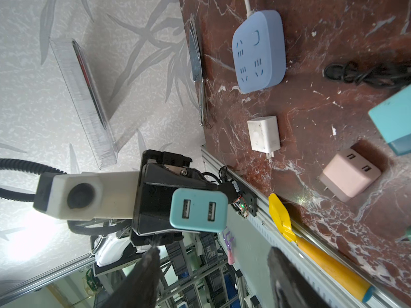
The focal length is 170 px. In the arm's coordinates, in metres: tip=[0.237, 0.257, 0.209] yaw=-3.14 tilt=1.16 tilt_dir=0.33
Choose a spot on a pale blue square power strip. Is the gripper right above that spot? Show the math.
Pale blue square power strip: at (259, 51)
Spot straight below the gripper: (400, 155)
Error right in the picture ~ -0.201 m
Error up in the picture ~ 0.028 m
Picture right, in the arm's axes = (cos(yaw), sin(yaw)) = (cos(-3.14), sin(-3.14)) = (-1.000, -0.002)
Picture up, in the arm's axes = (-sin(yaw), cos(yaw)) = (0.002, -1.000)
Move = error right * picture right + error up * picture up = -0.201 * (-1.000, -0.002) + 0.028 * (0.002, -1.000) = (0.201, -0.028) m
Goal = tip + move = (0.237, 0.257) + (0.201, -0.028) = (0.438, 0.229) m
Length of the move = sqrt(0.201**2 + (-0.028)**2) = 0.203 m
Lined up (within 0.02 m)? 0.203 >= 0.02, so no
